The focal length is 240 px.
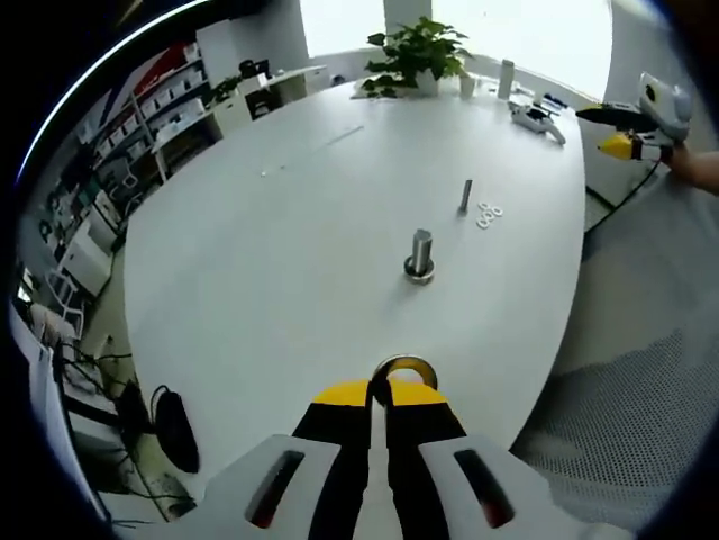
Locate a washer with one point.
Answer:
(404,368)

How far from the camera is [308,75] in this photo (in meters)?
2.163

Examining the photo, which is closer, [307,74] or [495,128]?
[495,128]

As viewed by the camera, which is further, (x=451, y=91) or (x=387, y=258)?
(x=451, y=91)

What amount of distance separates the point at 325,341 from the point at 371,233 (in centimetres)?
16.0

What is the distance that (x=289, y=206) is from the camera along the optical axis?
1.252 feet

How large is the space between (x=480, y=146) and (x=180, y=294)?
68.7cm

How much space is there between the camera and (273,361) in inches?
9.31

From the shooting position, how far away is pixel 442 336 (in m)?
0.239

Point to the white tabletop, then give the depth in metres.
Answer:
[258,270], 0.309 metres

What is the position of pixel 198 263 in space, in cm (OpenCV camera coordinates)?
(-31.1, -1.8, 33.1)

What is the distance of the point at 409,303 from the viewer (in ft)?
0.868

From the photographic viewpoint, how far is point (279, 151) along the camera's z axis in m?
0.526

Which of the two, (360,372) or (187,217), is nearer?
(360,372)

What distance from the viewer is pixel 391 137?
50.0cm

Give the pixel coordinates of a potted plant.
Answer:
(413, 54)

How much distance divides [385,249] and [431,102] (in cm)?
71.2

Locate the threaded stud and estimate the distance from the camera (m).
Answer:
(420, 253), 0.240 m

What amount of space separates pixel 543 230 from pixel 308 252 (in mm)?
366

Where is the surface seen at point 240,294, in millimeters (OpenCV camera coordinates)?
(-186, 27, 289)

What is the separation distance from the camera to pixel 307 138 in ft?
1.800

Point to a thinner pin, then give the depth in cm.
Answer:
[465, 196], 31.0 cm
